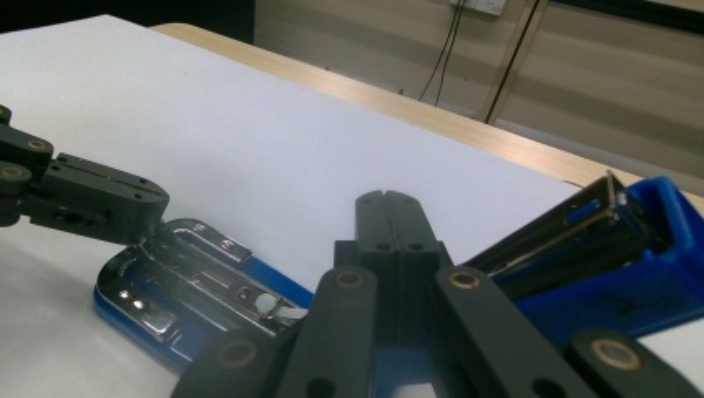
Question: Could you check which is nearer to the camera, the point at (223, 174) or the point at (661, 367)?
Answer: point at (661, 367)

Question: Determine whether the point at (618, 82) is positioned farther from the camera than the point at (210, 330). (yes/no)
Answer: Yes

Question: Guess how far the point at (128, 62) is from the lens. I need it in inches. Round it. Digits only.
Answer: 13

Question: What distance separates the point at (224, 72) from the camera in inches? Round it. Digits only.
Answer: 14

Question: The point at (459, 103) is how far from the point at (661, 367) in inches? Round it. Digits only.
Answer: 57

